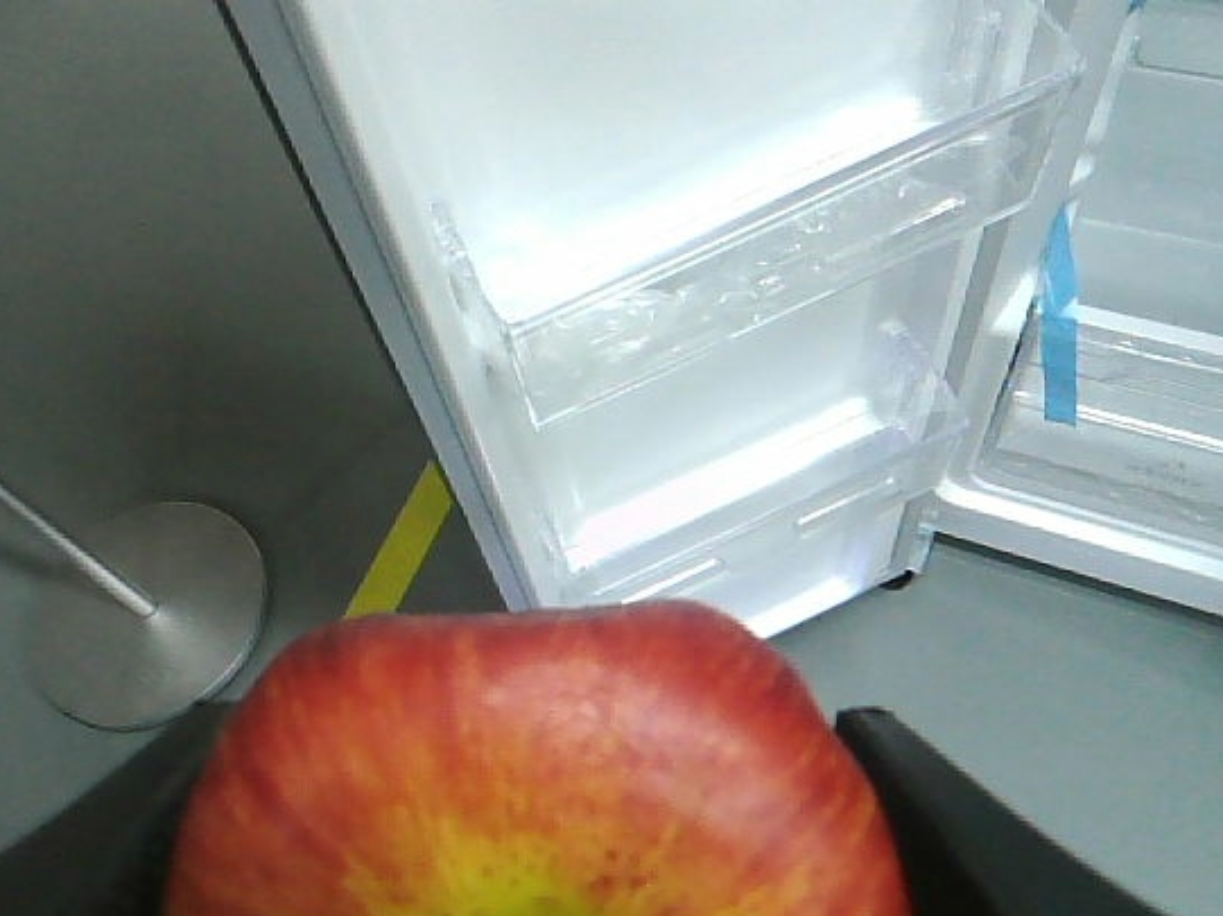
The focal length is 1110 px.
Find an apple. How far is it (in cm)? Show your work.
Pixel: (545, 847)
Edges: (177, 843), (891, 843)
Span in pixels = 891 − 177 = 714 px
Real span ≈ 5.8 cm
Depth = focal length × real span ÷ span in pixels = 1110 × 5.8 ÷ 714 = 9.0 cm
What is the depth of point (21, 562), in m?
1.388
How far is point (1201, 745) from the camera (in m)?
1.057
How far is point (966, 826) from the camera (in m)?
0.090
